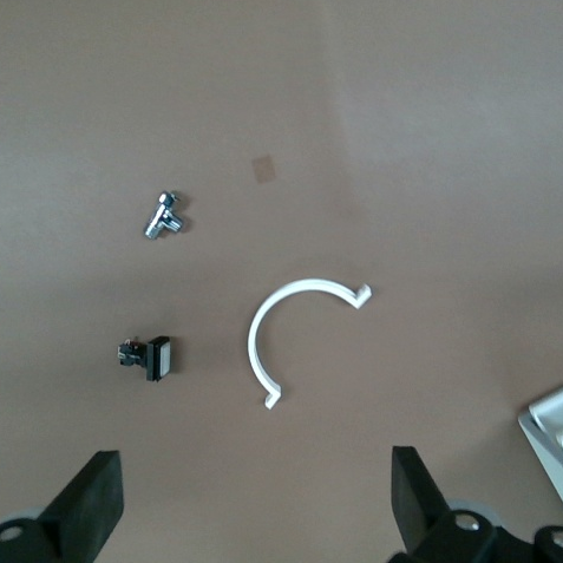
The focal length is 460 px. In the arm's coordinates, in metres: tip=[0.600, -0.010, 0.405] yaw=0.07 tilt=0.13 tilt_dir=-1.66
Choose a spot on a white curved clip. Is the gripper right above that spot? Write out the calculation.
White curved clip: pixel (312, 285)
Spot straight below the gripper: (286, 265)
Error right in the image ~ 0.031 m
Error up in the image ~ -0.024 m
Image right, in the arm's axes = (cos(yaw), sin(yaw)) = (cos(0.07), sin(0.07)) = (0.998, 0.070)
Image up, in the arm's axes = (-sin(yaw), cos(yaw)) = (-0.070, 0.998)
Move = error right * image right + error up * image up = 0.031 * (0.998, 0.070) + (-0.024) * (-0.070, 0.998) = (0.033, -0.022) m
Target = tip + move = (0.600, -0.010) + (0.033, -0.022) = (0.633, -0.032) m
Distance to move = sqrt(0.033**2 + (-0.022)**2) = 0.040 m
Lined up (within 0.02 m)? 0.040 >= 0.02, so no
